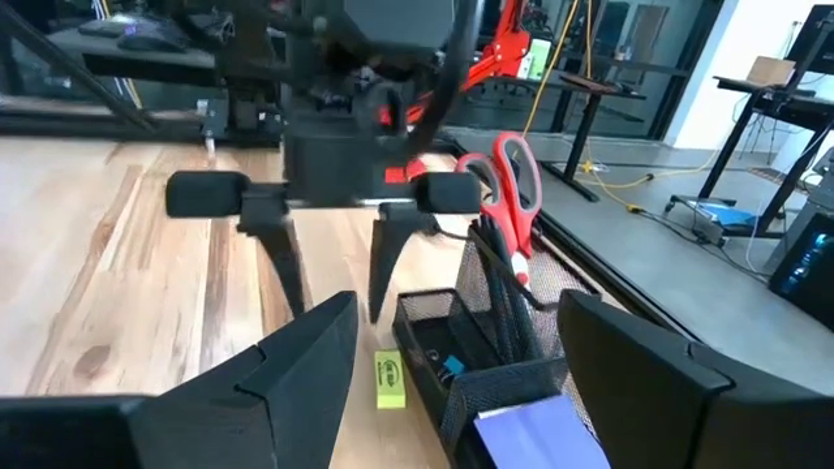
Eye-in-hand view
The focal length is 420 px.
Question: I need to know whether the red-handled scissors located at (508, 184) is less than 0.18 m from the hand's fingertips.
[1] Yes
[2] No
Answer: [2]

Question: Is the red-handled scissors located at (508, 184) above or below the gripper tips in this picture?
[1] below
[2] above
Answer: [2]

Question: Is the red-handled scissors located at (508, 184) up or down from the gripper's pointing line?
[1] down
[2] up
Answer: [1]

